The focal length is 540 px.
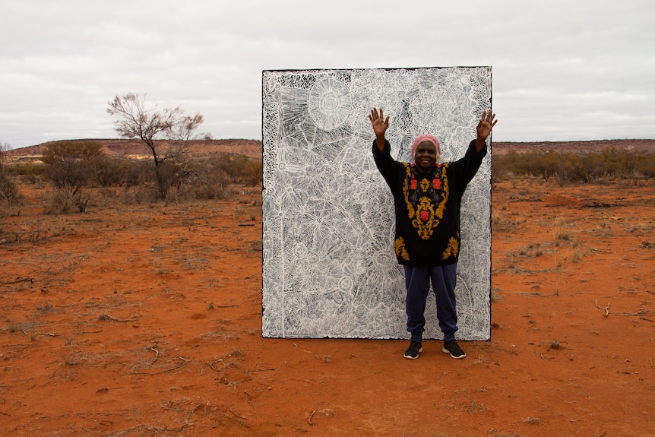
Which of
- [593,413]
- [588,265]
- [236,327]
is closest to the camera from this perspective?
[593,413]

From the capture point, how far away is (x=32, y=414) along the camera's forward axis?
357 cm

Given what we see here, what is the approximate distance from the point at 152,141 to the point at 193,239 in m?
11.3

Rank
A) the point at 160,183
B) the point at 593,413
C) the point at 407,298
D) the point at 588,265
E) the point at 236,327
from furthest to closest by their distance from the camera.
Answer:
the point at 160,183, the point at 588,265, the point at 236,327, the point at 407,298, the point at 593,413

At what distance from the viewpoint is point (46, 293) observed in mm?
6953

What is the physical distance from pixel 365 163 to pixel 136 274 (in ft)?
16.0

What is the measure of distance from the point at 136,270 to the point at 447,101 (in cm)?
580

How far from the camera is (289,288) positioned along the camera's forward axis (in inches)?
190

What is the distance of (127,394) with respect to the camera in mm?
3850

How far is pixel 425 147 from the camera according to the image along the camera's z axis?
4.17 meters

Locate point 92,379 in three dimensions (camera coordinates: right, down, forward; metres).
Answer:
(-1.81, 1.24, 4.14)

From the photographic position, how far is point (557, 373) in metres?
4.14

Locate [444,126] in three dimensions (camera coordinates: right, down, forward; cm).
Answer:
(100, -79, 460)

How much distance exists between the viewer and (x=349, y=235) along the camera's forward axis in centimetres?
475

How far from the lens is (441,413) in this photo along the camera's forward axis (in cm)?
349

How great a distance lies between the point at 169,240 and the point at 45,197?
9.29 metres

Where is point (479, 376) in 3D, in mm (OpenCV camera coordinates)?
(1153, 1196, 4078)

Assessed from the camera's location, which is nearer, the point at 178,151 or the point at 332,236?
the point at 332,236

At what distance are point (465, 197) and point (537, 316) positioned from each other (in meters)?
1.91

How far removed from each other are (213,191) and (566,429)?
787 inches

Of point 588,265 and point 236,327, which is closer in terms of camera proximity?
point 236,327

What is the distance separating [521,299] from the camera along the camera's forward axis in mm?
6355

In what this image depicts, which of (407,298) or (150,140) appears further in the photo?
(150,140)
